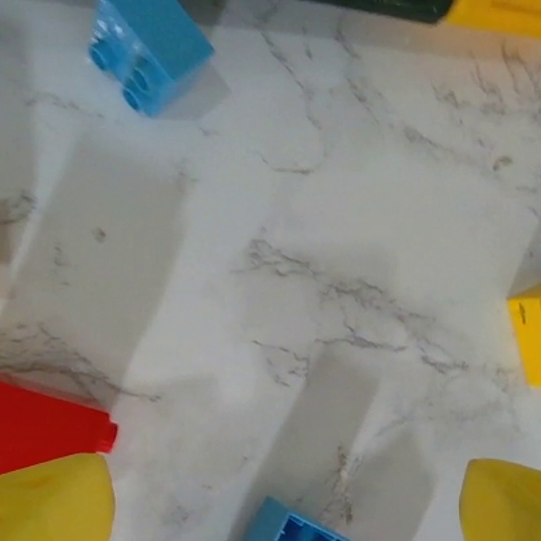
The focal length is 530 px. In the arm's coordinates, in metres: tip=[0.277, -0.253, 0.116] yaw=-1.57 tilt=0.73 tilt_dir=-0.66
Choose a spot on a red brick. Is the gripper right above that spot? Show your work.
Red brick: at (15, 434)
Going straight down, the gripper lands at: (149, 412)
Offset right in the picture ~ -0.044 m
Offset up in the picture ~ 0.000 m
Picture right, in the arm's axes = (cos(yaw), sin(yaw)) = (cos(-1.57), sin(-1.57)) = (0.001, -1.000)
Picture up, in the arm's axes = (-sin(yaw), cos(yaw)) = (1.000, 0.001)
Move = offset right * picture right + offset up * picture up = -0.044 * (0.001, -1.000) + 0.000 * (1.000, 0.001) = (0.000, 0.044) m
Goal = tip + move = (0.277, -0.253) + (0.000, 0.044) = (0.277, -0.209) m
Length of the move = sqrt(0.000**2 + 0.044**2) = 0.044 m
Lined up (within 0.02 m)? 0.044 >= 0.02, so no
